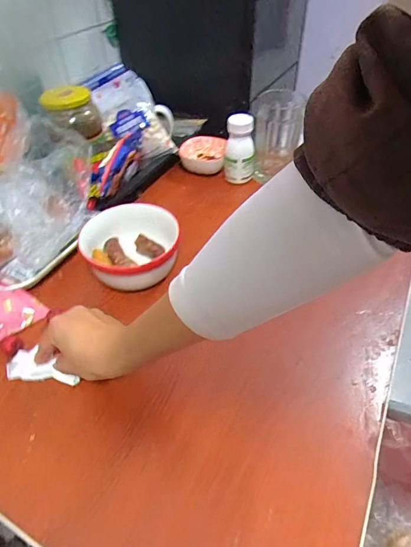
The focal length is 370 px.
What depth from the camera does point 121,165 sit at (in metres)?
0.56

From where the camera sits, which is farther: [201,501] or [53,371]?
[53,371]

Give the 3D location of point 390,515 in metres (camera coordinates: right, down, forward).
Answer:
(0.174, 0.228, 0.348)

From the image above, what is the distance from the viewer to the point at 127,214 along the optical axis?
1.641ft

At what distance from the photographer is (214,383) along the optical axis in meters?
0.39

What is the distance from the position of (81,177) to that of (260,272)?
34.8cm

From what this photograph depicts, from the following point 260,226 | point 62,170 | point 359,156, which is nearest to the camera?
point 359,156

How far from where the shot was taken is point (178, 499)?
316 mm

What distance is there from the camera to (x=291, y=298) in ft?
0.84

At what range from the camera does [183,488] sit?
323mm

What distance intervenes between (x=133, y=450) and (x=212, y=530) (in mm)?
95

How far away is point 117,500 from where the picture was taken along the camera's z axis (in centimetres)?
31.1

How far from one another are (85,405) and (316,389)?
235mm

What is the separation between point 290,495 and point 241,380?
0.373ft

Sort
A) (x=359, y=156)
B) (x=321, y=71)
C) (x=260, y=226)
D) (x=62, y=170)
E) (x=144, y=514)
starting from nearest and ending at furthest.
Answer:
(x=359, y=156)
(x=260, y=226)
(x=144, y=514)
(x=62, y=170)
(x=321, y=71)

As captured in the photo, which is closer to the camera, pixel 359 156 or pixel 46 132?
pixel 359 156

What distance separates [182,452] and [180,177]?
46.3 centimetres

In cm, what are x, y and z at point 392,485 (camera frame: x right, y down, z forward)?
(20.7, 23.5, 40.9)

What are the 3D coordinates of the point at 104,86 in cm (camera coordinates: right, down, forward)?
(-16.2, -30.1, 59.5)

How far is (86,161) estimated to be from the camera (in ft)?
1.67

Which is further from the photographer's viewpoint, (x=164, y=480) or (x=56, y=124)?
(x=56, y=124)

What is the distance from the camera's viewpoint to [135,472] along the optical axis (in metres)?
0.33

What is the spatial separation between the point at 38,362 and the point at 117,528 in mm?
179
